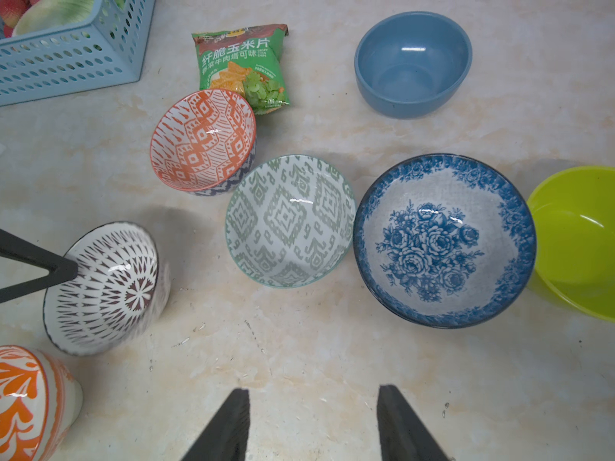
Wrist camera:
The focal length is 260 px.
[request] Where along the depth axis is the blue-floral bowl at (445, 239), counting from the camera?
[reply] ~21.6 centimeters.
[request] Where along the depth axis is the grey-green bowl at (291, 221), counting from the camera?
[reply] ~26.3 centimeters.
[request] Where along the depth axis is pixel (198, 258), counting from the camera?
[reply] ~28.6 centimeters.
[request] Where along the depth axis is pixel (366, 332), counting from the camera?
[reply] ~23.4 centimeters.
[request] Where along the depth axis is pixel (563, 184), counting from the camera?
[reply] ~20.9 centimeters.
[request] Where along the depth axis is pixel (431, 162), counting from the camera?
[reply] ~19.5 centimeters.
